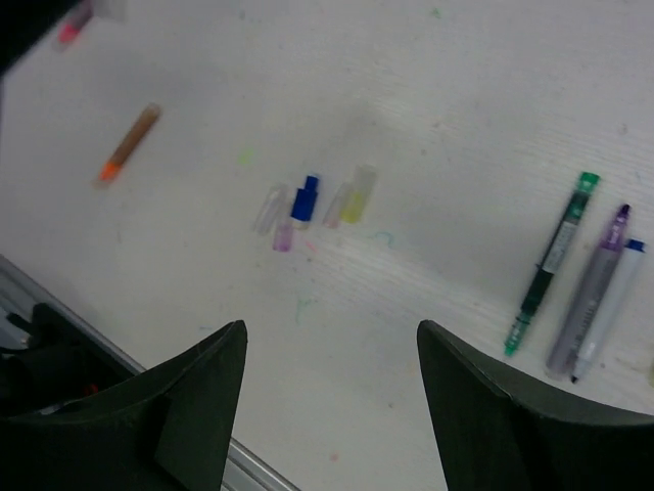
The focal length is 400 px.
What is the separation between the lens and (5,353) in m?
0.393

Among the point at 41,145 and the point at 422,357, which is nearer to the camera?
the point at 422,357

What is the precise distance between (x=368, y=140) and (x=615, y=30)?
0.489ft

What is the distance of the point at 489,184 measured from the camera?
0.809 ft

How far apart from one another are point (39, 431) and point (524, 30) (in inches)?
10.91

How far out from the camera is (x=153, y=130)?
0.379 metres

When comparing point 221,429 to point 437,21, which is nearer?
point 221,429

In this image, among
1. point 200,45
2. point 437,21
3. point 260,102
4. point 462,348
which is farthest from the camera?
point 200,45

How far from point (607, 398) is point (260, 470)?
0.277 m

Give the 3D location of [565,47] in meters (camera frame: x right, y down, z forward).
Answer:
(0.129, -0.114, 0.222)

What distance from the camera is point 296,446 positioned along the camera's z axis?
0.334m

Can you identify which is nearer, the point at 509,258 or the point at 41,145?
the point at 509,258

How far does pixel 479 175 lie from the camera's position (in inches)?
9.80

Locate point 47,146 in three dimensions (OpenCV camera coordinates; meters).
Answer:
(-0.336, -0.123, 0.464)

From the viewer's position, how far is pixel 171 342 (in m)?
0.395

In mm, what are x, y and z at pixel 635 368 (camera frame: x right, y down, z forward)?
(167, 65, 220)

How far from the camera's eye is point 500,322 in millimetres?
251

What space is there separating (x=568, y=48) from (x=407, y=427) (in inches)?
10.22

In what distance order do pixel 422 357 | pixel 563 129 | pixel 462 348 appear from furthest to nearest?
pixel 563 129 → pixel 422 357 → pixel 462 348

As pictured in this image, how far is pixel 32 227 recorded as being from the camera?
495 mm

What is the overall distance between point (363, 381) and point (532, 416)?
248mm

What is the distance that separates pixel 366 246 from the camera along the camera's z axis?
0.289 m

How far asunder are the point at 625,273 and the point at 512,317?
0.065 meters
